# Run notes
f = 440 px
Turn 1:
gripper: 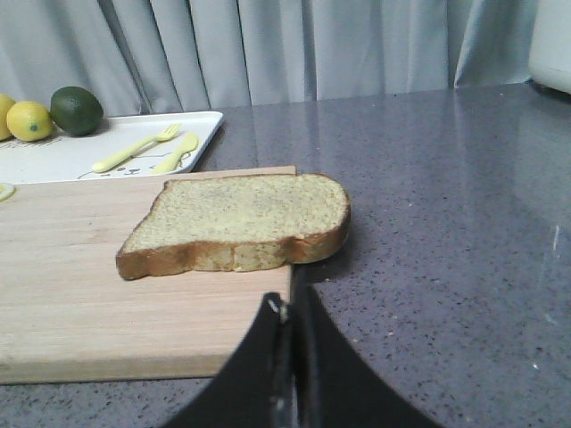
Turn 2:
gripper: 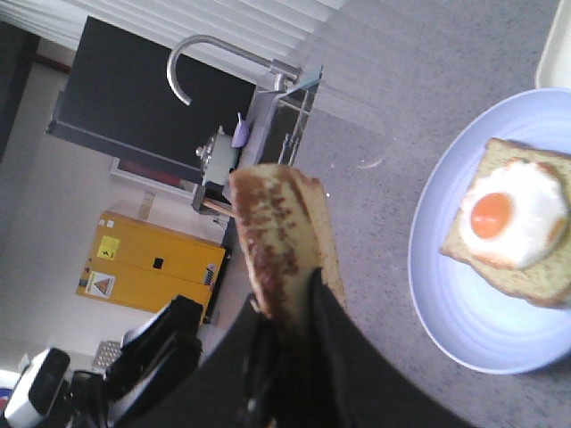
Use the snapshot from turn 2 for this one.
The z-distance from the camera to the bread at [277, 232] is 11 centimetres.
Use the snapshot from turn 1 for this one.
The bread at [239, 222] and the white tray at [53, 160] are 37 centimetres apart.
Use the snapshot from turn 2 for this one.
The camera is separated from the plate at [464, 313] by 39 centimetres.
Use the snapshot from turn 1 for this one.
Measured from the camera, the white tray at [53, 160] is 55 centimetres away.
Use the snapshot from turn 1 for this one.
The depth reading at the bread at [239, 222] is 28 centimetres.
